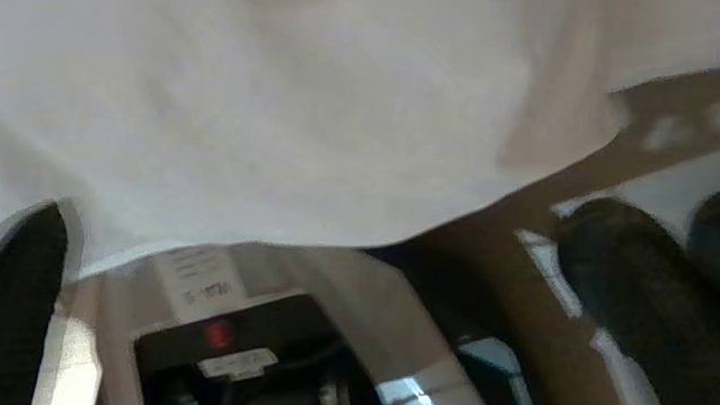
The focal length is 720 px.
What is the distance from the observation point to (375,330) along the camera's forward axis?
720mm

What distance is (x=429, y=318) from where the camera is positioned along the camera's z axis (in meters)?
0.710

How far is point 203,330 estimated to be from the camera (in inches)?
31.71

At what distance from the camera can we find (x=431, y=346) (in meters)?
0.705

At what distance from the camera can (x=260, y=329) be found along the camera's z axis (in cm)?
78.1

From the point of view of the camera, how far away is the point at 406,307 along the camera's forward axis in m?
0.712

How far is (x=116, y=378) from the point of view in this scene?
0.872 m
